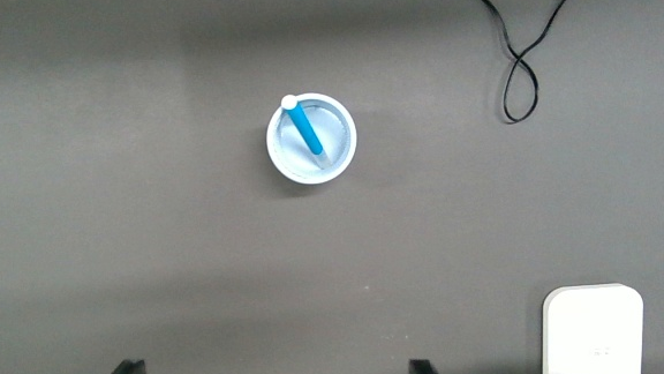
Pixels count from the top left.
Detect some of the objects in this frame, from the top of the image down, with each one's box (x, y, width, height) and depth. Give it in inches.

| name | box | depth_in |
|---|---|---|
| white round container | [266, 94, 90, 91] | 20.3 |
| blue marker | [281, 95, 51, 74] | 16.9 |

